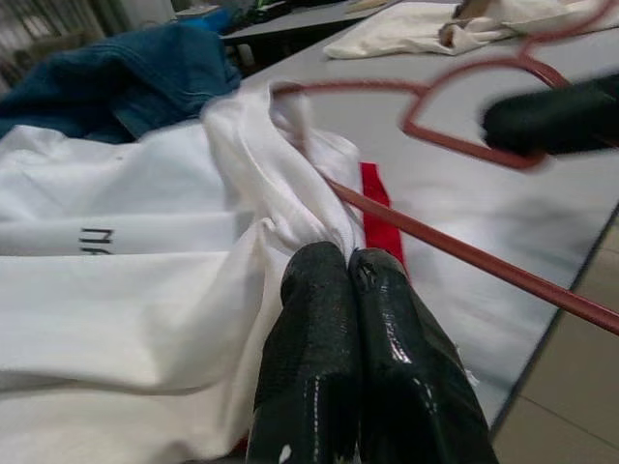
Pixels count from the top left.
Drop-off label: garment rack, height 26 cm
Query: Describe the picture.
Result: A black gripper holds white fabric beside a reddish hanger on a pale table, with a dark blue garment and more cloth behind.
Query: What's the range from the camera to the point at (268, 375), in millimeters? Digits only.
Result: 62
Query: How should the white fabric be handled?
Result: Grip gently, avoid pulling hard
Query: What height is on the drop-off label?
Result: 26 cm
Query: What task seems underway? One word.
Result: Hanging
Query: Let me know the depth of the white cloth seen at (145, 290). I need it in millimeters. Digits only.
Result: 145
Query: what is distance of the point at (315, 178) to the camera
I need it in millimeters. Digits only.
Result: 120
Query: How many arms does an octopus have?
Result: An octopus has eight arms.
